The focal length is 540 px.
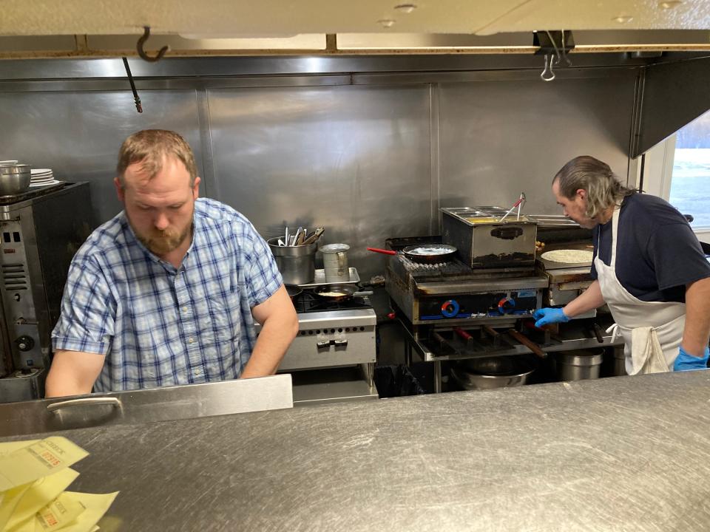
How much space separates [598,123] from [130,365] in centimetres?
315

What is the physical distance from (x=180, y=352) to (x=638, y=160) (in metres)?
3.21

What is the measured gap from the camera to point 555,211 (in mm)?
3568

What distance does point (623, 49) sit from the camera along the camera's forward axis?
4.18 feet

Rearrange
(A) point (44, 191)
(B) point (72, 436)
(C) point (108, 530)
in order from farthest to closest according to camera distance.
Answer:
(A) point (44, 191), (B) point (72, 436), (C) point (108, 530)

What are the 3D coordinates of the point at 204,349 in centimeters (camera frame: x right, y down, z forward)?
(-50, 28, 178)

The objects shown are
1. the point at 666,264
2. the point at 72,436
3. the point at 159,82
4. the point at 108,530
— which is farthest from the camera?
the point at 159,82

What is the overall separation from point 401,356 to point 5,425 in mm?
2706

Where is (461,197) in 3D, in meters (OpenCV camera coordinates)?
(0.68, -0.44, 3.47)

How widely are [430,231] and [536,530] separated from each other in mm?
2836

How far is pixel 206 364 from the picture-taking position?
1.79 meters

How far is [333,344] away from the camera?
8.76ft

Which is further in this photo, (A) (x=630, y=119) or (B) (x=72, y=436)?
(A) (x=630, y=119)

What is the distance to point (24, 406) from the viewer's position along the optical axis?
3.57ft

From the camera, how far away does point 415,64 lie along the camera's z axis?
321 cm

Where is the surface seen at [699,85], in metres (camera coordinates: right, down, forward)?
(1.92, -1.01, 3.02)

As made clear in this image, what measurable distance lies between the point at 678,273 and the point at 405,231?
170 cm

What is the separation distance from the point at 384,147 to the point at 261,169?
76 cm

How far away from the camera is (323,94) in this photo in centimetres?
321

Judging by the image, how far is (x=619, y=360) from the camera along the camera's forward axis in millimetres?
3139

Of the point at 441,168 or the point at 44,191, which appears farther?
the point at 441,168

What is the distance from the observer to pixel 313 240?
9.92 feet

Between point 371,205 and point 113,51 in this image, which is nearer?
point 113,51
